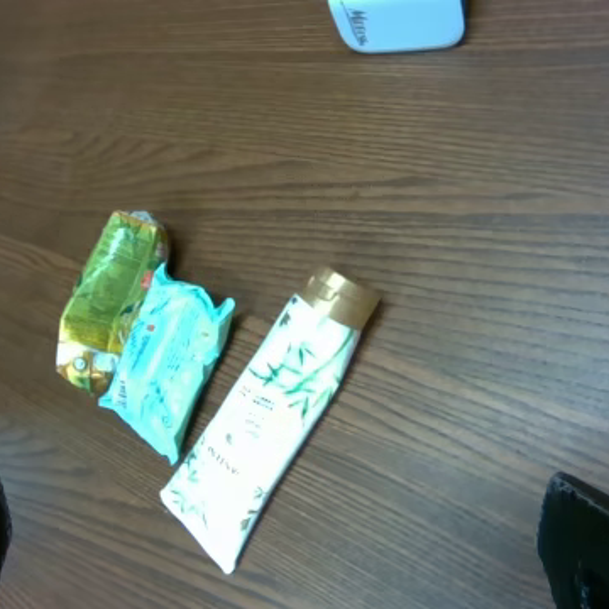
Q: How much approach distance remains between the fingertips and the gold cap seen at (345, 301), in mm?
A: 233 millimetres
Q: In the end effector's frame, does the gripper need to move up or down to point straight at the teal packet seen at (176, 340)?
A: Down
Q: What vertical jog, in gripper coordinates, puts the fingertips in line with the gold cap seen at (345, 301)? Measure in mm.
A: Down: 68 millimetres
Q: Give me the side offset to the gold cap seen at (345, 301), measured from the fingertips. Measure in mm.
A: Right: 44 millimetres
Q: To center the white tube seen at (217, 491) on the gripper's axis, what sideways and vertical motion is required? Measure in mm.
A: Left: 37 millimetres; down: 195 millimetres
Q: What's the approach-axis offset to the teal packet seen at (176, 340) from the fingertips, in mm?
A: 287 millimetres
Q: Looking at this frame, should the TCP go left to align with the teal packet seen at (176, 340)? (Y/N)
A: Y
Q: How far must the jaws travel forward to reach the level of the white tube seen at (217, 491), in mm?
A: 207 millimetres
